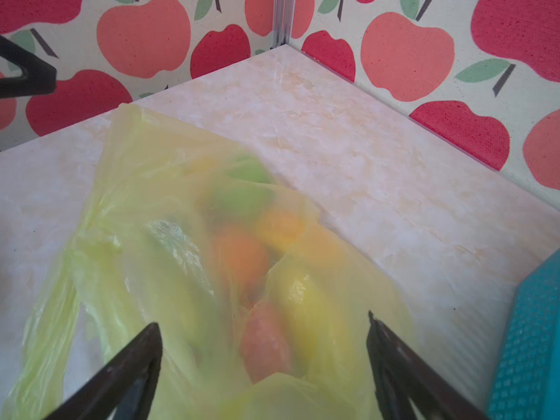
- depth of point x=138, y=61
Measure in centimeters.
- It's about 46.0 centimeters away.
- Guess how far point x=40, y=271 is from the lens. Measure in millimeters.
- Somewhere near 268 millimeters.
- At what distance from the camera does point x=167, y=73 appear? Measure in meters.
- It's roughly 0.517 meters from the lens.
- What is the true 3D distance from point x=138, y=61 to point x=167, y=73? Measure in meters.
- It comes to 0.066 meters.
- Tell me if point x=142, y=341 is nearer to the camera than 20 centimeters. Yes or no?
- yes
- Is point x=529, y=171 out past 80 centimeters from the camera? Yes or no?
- no
